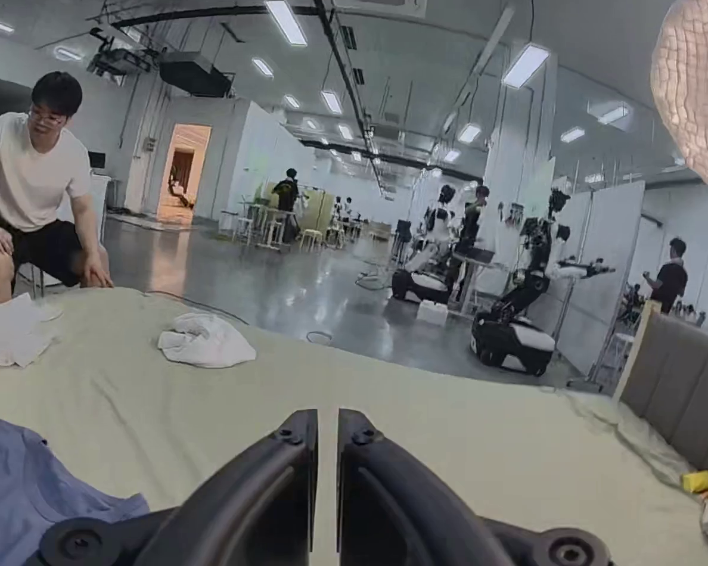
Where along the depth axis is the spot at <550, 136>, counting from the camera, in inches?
Its depth is about 203.0 inches.
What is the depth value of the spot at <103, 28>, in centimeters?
Approximately 372.5 centimeters.
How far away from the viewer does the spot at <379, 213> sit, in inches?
That's 275.8 inches.
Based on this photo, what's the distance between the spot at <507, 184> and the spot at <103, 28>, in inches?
About 311.4 inches.
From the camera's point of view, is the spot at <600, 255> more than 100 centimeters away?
yes
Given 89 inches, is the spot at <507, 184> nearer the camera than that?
no
